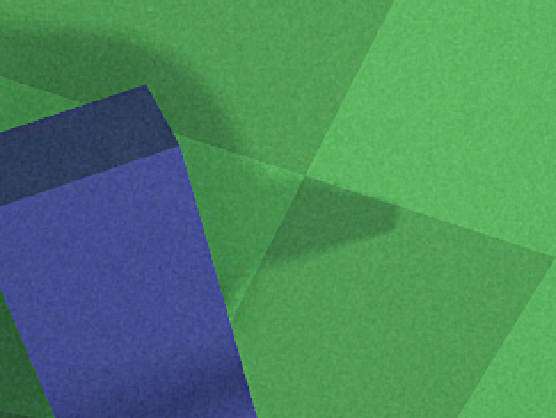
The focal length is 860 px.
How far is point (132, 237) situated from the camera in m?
0.110

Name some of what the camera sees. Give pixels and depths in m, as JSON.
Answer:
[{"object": "block", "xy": [116, 296], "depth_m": 0.114}]

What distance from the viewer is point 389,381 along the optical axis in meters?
0.169

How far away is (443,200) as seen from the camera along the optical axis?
15.3cm

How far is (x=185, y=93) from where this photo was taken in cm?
12.7

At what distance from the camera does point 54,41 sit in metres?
0.117
